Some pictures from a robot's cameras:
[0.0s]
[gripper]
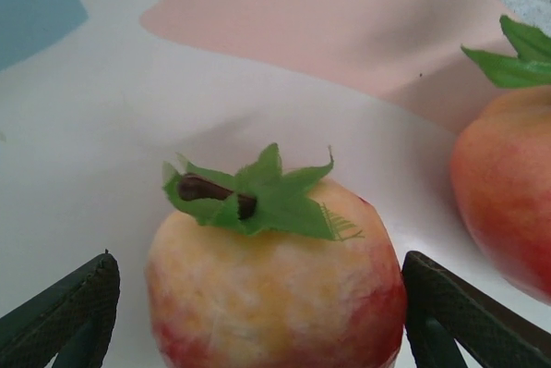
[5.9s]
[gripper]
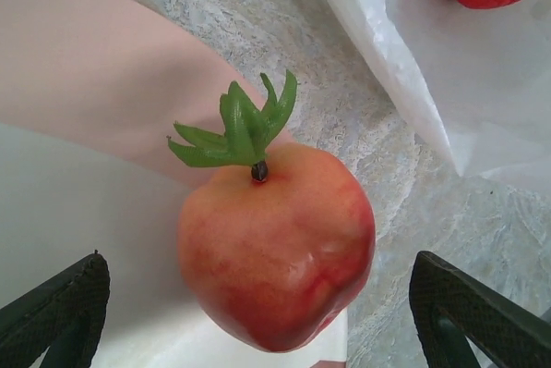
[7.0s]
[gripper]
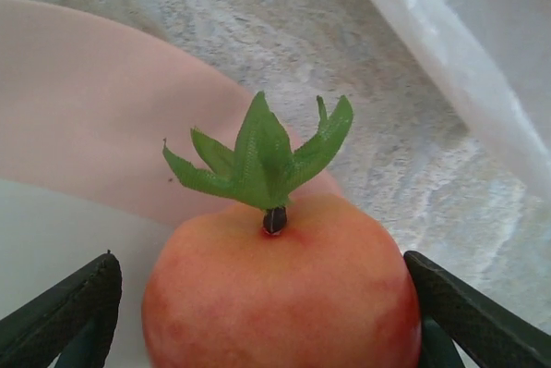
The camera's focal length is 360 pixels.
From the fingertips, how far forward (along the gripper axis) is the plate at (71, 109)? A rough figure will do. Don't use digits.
three centimetres
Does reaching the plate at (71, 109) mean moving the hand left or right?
left
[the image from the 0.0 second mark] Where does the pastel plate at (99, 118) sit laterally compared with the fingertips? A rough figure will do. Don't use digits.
left: five centimetres
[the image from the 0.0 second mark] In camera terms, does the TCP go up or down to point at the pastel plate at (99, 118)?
up
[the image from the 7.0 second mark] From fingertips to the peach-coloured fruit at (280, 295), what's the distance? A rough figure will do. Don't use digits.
three centimetres
